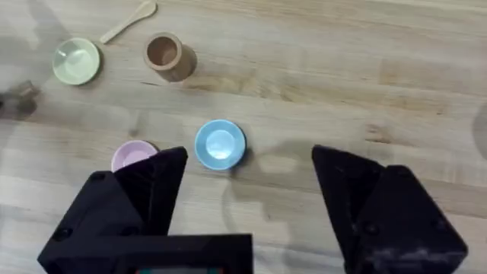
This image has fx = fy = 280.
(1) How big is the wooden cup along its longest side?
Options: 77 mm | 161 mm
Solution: 77 mm
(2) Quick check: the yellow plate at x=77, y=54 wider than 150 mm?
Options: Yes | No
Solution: No
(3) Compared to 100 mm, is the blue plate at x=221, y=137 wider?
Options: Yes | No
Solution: No
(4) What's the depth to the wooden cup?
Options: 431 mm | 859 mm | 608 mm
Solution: 431 mm
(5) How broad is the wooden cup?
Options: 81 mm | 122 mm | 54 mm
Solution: 54 mm
